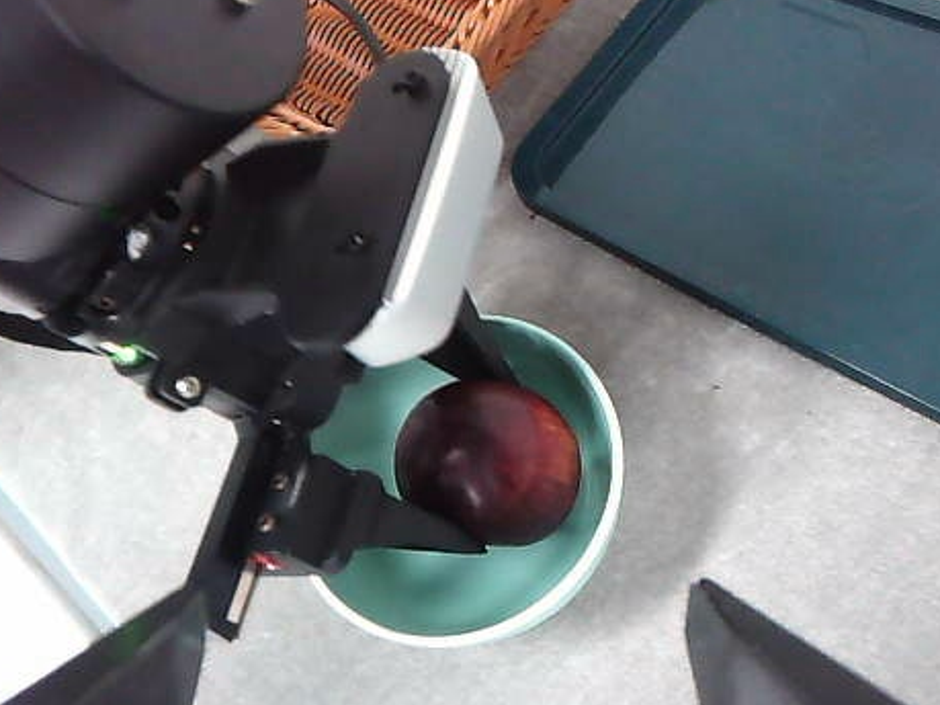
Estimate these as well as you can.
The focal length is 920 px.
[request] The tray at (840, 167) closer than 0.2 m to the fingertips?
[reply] No.
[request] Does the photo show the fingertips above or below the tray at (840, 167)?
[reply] Below.
